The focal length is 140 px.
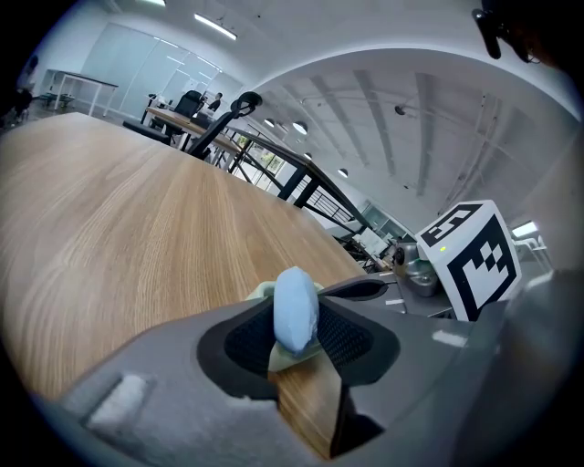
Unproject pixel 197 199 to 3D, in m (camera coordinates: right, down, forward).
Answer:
(-0.178, -0.058, 0.224)

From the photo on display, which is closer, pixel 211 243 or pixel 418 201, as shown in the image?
pixel 211 243

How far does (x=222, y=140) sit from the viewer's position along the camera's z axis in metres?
1.170

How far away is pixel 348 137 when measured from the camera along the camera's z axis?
444.2 centimetres

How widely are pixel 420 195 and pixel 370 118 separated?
11.681 feet

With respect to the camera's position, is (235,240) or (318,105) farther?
(318,105)

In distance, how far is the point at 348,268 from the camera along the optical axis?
464 mm

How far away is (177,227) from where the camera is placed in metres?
0.149

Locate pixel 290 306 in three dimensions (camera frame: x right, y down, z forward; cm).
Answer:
(-0.2, 4.7, 7.9)

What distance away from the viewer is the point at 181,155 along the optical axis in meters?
0.315

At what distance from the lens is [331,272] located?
35.5 centimetres

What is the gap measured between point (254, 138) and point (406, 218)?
607.6 cm

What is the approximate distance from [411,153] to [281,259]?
4.938 meters

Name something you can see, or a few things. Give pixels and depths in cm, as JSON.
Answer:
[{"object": "soap", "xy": [297, 308], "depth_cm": 7.9}]

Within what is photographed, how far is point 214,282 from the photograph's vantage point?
0.133 meters

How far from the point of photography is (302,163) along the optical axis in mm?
751

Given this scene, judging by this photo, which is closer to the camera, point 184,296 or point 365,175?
point 184,296

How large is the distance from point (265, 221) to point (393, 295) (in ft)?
1.003
